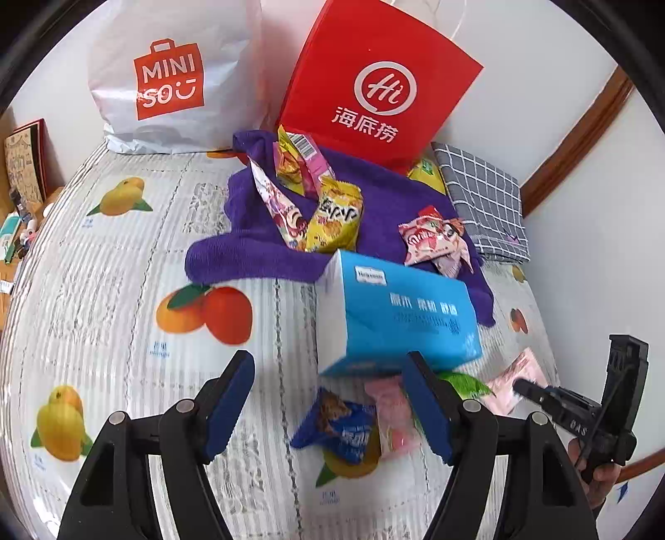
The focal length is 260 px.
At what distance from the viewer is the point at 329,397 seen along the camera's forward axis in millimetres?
183

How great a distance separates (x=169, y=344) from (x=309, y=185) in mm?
214

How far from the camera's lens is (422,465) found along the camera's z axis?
0.19m

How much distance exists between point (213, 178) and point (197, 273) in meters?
0.14

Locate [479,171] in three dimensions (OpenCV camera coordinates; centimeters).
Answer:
(33.0, -25.6, 44.6)

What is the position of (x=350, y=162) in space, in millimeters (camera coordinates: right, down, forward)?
(32, -187, 345)

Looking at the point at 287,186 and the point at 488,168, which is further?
the point at 488,168

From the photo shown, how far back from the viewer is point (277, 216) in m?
0.24

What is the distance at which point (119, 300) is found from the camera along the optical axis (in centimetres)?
16.2

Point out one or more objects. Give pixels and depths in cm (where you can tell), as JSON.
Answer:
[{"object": "purple towel", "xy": [258, 254], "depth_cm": 20.1}, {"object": "blue snack packet", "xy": [343, 426], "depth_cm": 17.0}, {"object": "blue tissue pack", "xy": [395, 316], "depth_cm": 18.6}, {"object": "white MINISO bag", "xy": [175, 83]}, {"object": "folded grey checked cloth", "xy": [482, 200], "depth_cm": 45.1}, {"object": "fruit-print tablecloth", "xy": [104, 291]}]

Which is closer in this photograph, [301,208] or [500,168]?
[301,208]

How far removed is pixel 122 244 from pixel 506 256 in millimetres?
615

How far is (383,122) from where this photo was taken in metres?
0.30

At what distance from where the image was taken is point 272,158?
11.76 inches

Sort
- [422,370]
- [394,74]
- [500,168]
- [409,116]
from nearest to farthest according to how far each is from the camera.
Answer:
[422,370] → [394,74] → [409,116] → [500,168]

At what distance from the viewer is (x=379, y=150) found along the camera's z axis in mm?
343

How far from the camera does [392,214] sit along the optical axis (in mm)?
354

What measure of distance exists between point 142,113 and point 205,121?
87 mm
